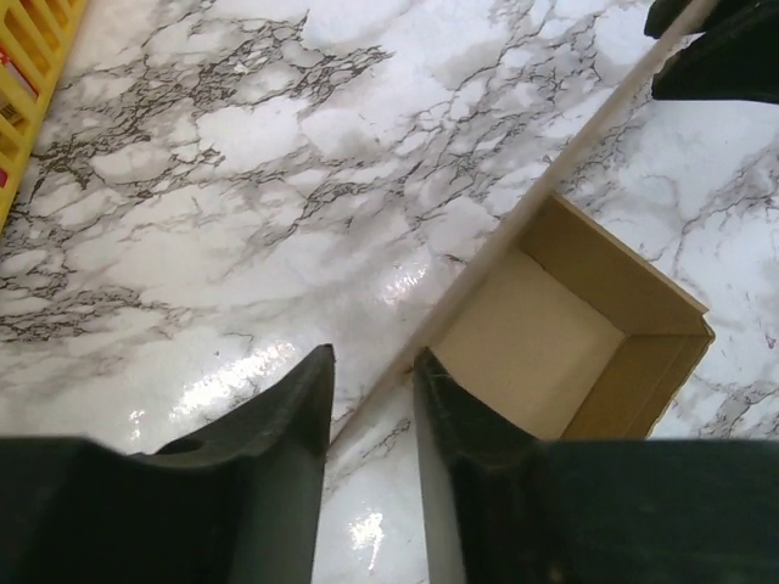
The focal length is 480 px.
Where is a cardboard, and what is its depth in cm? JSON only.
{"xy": [577, 341], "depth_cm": 27.4}
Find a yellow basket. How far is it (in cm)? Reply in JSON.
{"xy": [37, 27], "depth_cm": 23.4}
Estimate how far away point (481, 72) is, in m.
0.30
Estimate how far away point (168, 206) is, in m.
0.26
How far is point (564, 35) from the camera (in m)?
0.32
